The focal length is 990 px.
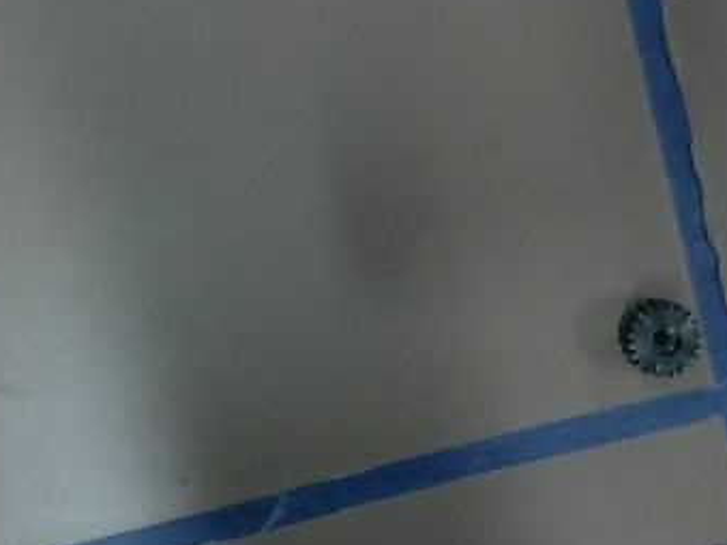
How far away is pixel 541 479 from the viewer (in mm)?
301

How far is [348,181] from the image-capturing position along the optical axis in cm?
29.3

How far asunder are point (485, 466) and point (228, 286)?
0.306 feet

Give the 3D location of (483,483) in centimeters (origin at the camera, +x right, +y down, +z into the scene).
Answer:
(3.5, 6.3, 30.1)

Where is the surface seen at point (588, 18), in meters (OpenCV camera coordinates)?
(0.066, -0.074, 0.290)

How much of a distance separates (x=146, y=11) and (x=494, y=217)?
119 millimetres

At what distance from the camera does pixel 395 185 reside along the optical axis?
29.3 centimetres

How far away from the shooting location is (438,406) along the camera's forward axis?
0.981ft

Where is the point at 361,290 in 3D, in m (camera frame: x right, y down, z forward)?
(-0.001, 0.005, 0.296)

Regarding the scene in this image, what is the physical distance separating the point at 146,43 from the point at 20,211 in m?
0.063

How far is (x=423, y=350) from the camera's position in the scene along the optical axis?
29.8 cm

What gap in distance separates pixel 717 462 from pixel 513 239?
0.089 meters

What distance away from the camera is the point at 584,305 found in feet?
0.975

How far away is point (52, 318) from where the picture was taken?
0.971ft

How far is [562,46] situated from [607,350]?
90 mm

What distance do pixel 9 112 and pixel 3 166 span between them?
0.053 ft

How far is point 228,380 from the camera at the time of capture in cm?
29.8

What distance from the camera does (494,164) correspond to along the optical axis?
29.3cm
